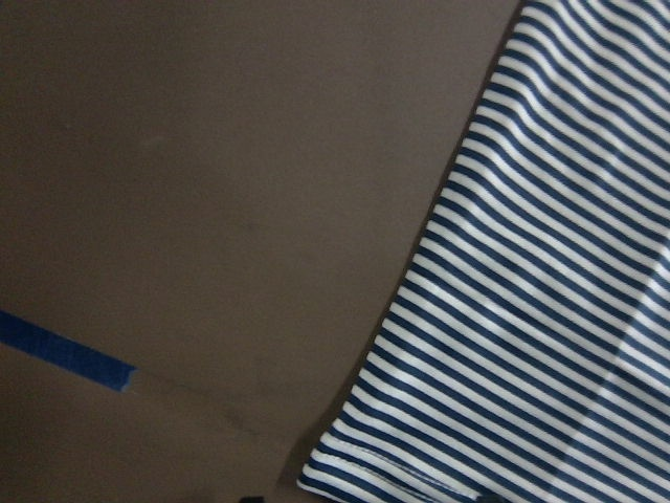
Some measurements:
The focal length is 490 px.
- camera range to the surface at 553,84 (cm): 17.5
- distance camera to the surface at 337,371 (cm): 17.4
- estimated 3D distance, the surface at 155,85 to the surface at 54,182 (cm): 4.7
